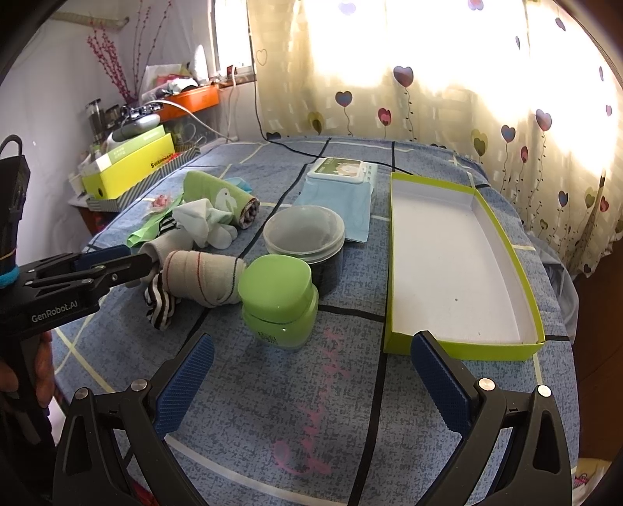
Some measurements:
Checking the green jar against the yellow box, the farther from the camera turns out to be the yellow box.
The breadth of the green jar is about 6 cm.
